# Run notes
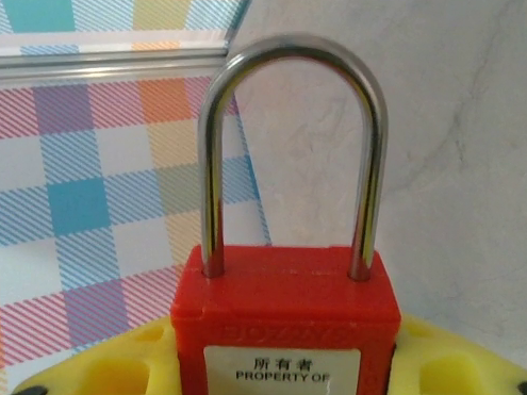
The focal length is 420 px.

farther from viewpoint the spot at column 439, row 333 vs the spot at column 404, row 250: the spot at column 404, row 250
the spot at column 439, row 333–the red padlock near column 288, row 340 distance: 29 millimeters
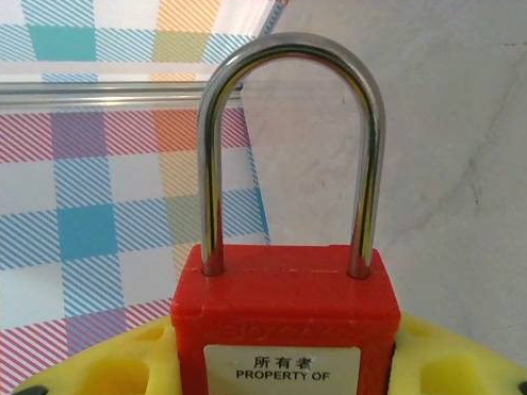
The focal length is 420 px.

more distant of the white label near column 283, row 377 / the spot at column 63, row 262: the spot at column 63, row 262
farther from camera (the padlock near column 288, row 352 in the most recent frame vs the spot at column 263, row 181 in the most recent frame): the spot at column 263, row 181 in the most recent frame
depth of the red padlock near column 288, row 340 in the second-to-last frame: 73 millimeters
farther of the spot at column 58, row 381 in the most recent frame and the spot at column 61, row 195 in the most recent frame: the spot at column 61, row 195 in the most recent frame
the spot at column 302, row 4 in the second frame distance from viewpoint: 535 millimeters
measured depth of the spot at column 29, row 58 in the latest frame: 645 millimeters
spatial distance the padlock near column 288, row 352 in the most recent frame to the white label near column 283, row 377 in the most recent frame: 5 millimeters
